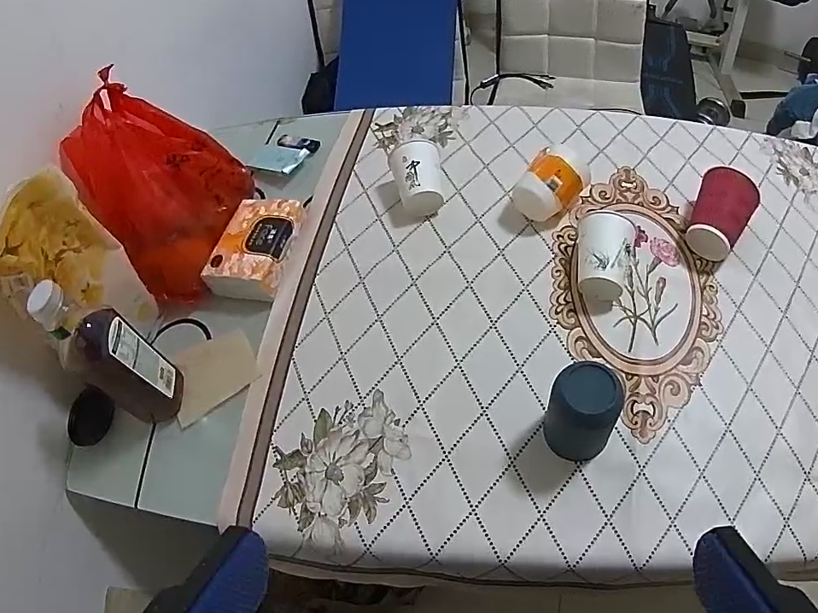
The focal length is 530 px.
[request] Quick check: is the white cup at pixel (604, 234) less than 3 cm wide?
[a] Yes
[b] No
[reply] b
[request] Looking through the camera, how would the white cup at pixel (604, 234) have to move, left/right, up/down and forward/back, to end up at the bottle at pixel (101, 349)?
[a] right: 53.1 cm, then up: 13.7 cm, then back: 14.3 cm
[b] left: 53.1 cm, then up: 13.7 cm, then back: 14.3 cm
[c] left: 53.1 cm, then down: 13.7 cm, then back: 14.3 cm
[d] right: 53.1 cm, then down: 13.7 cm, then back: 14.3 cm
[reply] c
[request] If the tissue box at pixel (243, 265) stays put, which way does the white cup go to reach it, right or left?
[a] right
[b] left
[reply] b
